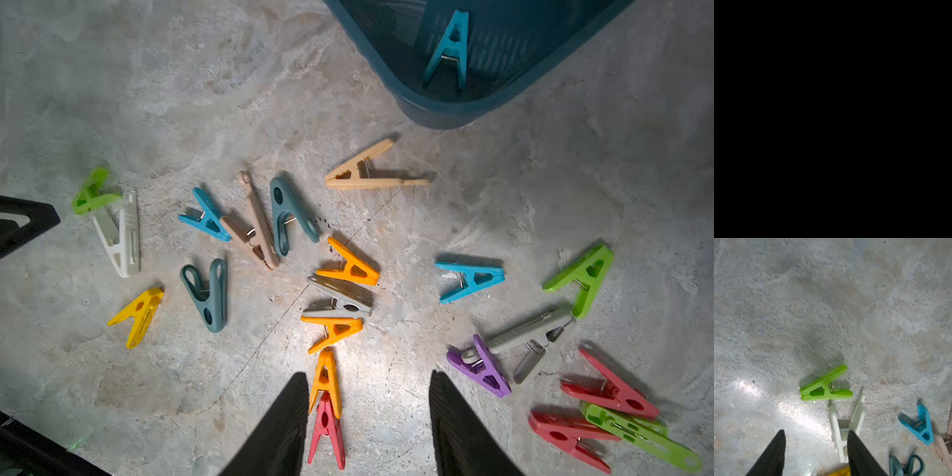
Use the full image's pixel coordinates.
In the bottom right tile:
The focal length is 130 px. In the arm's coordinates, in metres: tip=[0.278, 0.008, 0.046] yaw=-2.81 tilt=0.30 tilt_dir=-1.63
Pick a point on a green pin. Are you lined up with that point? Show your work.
Green pin: at (823, 385)
Where the gripper would land: (811, 404)
Offset right in the picture: about 0.010 m
Offset up in the picture: about 0.022 m
Picture right, in the arm's axes = (cos(yaw), sin(yaw)) = (cos(-2.81), sin(-2.81)) = (-0.946, -0.326)
Picture up, in the arm's axes = (-sin(yaw), cos(yaw)) = (0.326, -0.946)
Move = offset right * picture right + offset up * picture up = 0.010 * (-0.946, -0.326) + 0.022 * (0.326, -0.946) = (-0.002, -0.024) m
Target = tip + move = (0.278, 0.008) + (-0.002, -0.024) = (0.276, -0.016) m
Distance to move = sqrt((-0.002)^2 + (-0.024)^2) = 0.024 m
Lined up (within 0.02 m)? 0.024 >= 0.02, so no
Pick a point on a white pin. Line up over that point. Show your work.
White pin: at (857, 416)
Where the gripper would land: (811, 404)
Offset right in the picture: about 0.045 m
Offset up in the picture: about -0.011 m
Picture right, in the arm's axes = (cos(yaw), sin(yaw)) = (cos(-2.81), sin(-2.81)) = (-0.946, -0.326)
Picture up, in the arm's axes = (-sin(yaw), cos(yaw)) = (0.326, -0.946)
Move = offset right * picture right + offset up * picture up = 0.045 * (-0.946, -0.326) + (-0.011) * (0.326, -0.946) = (-0.046, -0.004) m
Target = tip + move = (0.278, 0.008) + (-0.046, -0.004) = (0.232, 0.004) m
Distance to move = sqrt((-0.046)^2 + (-0.004)^2) = 0.046 m
Lined up before moving (within 0.02 m)? 0.046 >= 0.02, so no
